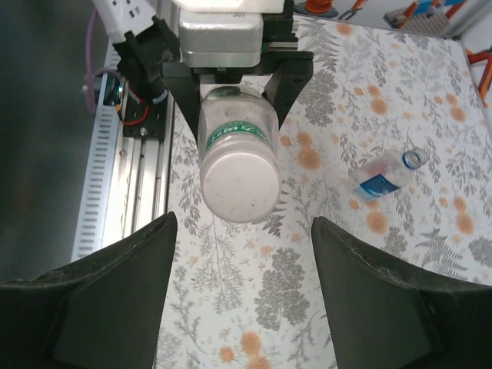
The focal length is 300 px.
What would you say the width of the bottle located at (390, 172) is? about 2.3 in
What's the camera's distance to the white cap located at (240, 174)? about 5.5 in
Confirm or deny: the white cap located at (240, 174) is wider than 3 in. (yes/no) no
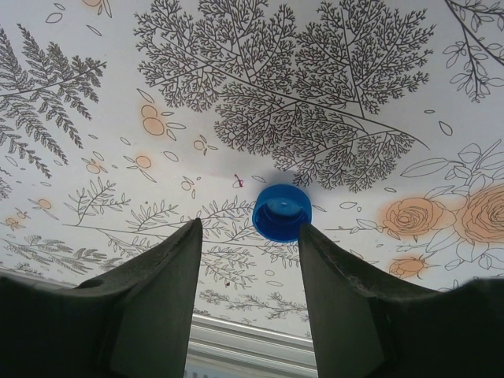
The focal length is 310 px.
What would you say the width of the small round blue plastic cap is? about 1.2 in
What's the camera's distance to the small round blue plastic cap? about 6.6 in
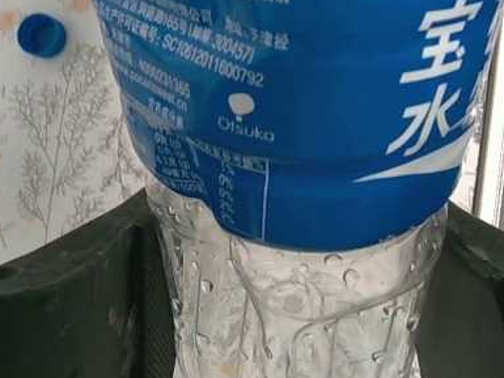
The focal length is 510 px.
What would you say the width of the blue cap is? about 1.3 in
What's the camera's distance to the blue cap? about 14.3 in
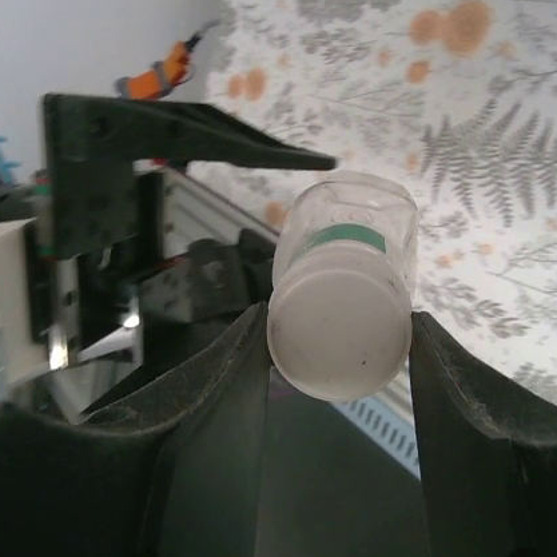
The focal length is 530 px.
What's the camera's distance to the white cap? about 5.4 in
